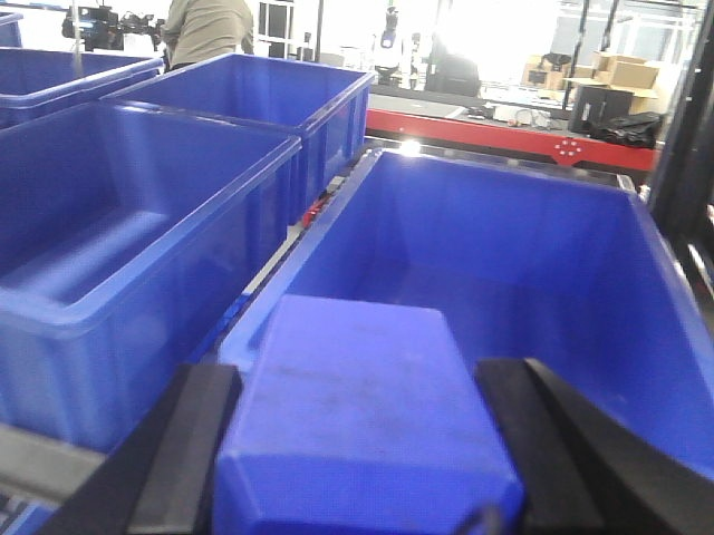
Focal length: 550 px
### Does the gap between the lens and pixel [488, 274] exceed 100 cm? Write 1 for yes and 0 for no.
0

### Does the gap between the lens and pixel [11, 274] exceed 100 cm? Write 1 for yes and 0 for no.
0

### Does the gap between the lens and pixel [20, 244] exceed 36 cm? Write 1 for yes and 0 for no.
1

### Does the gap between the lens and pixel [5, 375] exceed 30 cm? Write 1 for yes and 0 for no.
1

